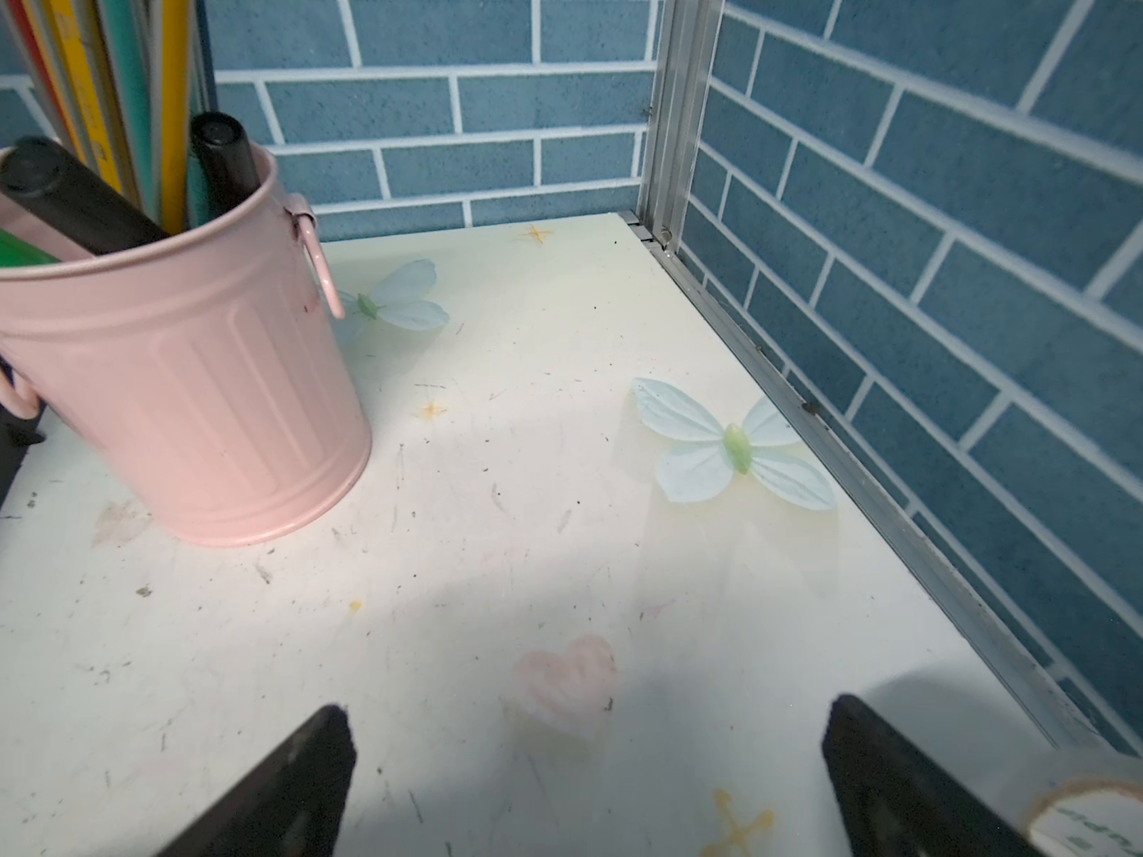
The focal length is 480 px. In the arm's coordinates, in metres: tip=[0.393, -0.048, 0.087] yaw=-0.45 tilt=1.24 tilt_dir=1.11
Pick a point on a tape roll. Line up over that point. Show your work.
Tape roll: at (1109, 808)
Spot straight below the gripper: (569, 802)
Offset right in the picture ≈ 0.146 m
Offset up in the picture ≈ -0.004 m
Picture right, in the arm's axes = (cos(yaw), sin(yaw)) = (cos(-0.45), sin(-0.45)) = (0.900, -0.435)
Picture up, in the arm's axes = (-sin(yaw), cos(yaw)) = (0.435, 0.900)
Move = offset right * picture right + offset up * picture up = 0.146 * (0.900, -0.435) + (-0.004) * (0.435, 0.900) = (0.130, -0.067) m
Target = tip + move = (0.393, -0.048) + (0.130, -0.067) = (0.523, -0.115) m
Length of the move = sqrt(0.130^2 + (-0.067)^2) = 0.146 m
Lined up to begin with (within 0.02 m)? 0.146 >= 0.02, so no
